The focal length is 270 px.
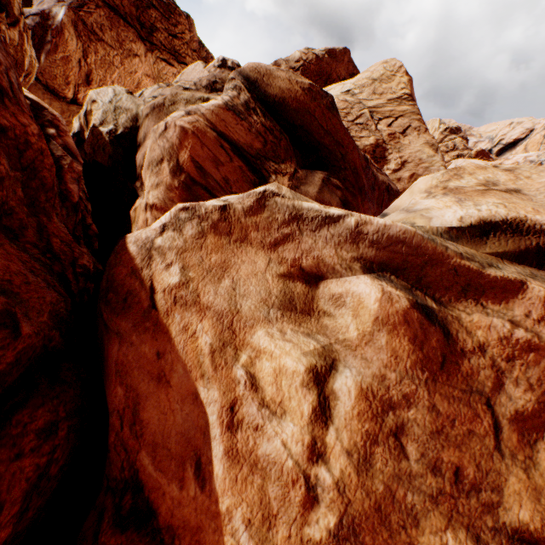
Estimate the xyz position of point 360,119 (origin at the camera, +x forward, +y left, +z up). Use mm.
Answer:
(34906, -11290, 19580)

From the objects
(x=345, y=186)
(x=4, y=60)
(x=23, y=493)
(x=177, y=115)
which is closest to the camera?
(x=23, y=493)

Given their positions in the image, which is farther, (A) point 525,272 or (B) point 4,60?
(B) point 4,60

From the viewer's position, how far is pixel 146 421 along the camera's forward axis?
4.56 m

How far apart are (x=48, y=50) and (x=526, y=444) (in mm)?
35908

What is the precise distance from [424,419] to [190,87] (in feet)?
50.2

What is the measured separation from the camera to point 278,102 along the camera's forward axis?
1032 centimetres

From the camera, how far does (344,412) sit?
13.2ft

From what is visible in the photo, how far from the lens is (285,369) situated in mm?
4402

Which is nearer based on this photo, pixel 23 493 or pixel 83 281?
pixel 23 493

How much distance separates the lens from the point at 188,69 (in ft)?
50.2

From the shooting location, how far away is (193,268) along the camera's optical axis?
516 cm

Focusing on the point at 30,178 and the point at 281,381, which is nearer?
the point at 281,381

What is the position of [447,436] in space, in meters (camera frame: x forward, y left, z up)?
(3.81, -2.45, -2.29)

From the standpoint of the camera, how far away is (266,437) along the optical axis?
4.14m

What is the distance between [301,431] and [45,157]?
23.6 ft

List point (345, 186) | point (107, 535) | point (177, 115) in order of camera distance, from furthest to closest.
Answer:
1. point (345, 186)
2. point (177, 115)
3. point (107, 535)

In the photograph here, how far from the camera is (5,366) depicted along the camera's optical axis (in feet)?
11.6

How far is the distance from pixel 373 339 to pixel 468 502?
2.46m

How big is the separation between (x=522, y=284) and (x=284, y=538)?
4.90 meters

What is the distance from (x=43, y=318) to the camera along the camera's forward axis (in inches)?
170

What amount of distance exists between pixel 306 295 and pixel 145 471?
3.96 meters

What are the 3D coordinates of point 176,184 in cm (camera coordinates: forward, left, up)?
(770, 271, 249)
